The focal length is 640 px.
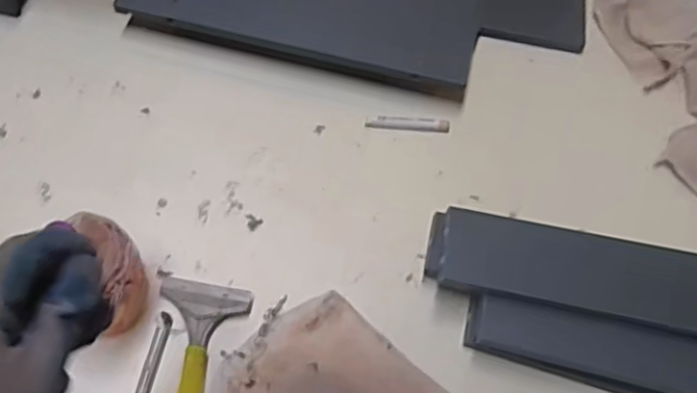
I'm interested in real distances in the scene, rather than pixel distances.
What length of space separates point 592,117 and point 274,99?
399 mm

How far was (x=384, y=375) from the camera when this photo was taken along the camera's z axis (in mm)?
337

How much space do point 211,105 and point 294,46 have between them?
5.67 inches

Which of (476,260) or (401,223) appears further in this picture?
(401,223)

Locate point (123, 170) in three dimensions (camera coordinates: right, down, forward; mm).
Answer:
(-277, -30, 756)

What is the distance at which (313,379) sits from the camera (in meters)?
0.335

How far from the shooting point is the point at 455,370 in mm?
714

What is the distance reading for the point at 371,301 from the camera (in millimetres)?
728

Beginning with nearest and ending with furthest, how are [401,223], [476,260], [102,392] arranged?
[102,392]
[476,260]
[401,223]

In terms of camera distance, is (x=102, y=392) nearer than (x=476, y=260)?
Yes

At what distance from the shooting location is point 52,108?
773 millimetres

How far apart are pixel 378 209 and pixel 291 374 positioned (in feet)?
1.477

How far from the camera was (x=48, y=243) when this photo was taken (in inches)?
12.65

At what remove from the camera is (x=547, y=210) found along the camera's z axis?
802mm

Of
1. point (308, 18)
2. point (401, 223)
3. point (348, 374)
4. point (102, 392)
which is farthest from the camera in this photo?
point (308, 18)

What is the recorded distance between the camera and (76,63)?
80.3 centimetres

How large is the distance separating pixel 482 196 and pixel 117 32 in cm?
52.2

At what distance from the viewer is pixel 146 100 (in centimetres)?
79.7

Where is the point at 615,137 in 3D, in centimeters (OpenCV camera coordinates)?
(31.8, -7.6, 86.8)

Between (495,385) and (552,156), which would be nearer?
(495,385)

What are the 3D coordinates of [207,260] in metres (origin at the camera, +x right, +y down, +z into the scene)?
(-0.160, 0.072, 0.714)

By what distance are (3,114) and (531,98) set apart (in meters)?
0.679

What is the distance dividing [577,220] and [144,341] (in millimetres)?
503
